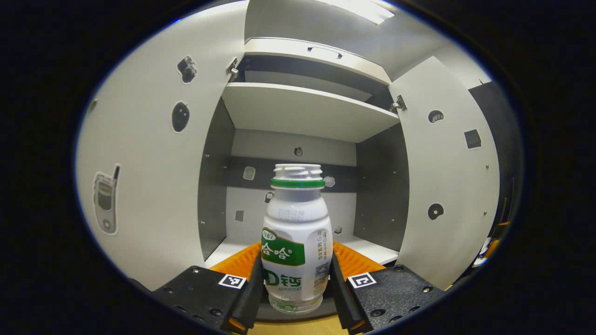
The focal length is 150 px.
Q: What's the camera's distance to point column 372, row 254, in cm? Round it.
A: 33 cm
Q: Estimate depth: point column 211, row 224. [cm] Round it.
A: 30 cm
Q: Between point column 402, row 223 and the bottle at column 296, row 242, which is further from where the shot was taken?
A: point column 402, row 223
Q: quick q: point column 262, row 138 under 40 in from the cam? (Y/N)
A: Y
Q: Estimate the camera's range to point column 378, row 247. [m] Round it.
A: 0.37 m
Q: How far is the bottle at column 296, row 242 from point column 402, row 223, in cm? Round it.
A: 38 cm
